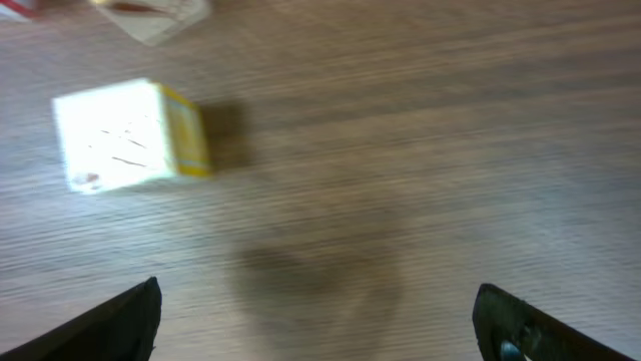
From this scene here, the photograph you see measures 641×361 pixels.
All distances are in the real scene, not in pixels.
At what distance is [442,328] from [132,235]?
4.92 inches

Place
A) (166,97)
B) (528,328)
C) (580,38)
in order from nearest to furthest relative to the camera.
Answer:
(528,328), (166,97), (580,38)

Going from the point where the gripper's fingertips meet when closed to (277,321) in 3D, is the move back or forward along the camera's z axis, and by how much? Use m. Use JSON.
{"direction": "forward", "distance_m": 0.030}

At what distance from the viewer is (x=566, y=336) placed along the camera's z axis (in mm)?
63

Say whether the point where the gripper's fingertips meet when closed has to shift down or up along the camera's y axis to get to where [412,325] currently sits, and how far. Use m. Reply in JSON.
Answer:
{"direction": "down", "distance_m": 0.021}

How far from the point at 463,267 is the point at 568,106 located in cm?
7.4

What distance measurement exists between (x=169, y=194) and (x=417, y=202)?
0.096m

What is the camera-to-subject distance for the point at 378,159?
0.125m

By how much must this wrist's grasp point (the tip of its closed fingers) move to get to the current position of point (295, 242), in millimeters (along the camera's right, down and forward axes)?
(-8, -11, 30)

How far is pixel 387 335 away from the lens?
123 millimetres

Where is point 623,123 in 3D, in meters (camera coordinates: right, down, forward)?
(0.117, -0.021, 0.123)

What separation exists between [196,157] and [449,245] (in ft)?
0.329

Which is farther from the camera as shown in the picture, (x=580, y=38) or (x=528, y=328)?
(x=580, y=38)

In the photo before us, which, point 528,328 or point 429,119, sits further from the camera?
point 429,119

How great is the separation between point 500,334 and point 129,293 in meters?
0.095

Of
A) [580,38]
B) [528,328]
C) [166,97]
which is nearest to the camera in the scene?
[528,328]

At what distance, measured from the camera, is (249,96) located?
0.127 meters

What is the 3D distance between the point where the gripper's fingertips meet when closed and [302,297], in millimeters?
32

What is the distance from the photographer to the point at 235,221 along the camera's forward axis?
126 millimetres

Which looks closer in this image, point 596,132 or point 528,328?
point 528,328

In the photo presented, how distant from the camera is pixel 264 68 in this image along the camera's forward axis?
12.7cm

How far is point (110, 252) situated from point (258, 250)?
0.193 ft

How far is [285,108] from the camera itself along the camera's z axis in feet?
0.415

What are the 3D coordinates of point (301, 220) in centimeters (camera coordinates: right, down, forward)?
(-0.6, 1.6, 12.5)

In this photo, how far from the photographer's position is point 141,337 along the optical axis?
85mm

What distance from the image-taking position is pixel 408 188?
4.90 inches

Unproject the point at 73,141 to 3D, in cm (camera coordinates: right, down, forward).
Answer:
(-7.4, -1.1, 9.7)
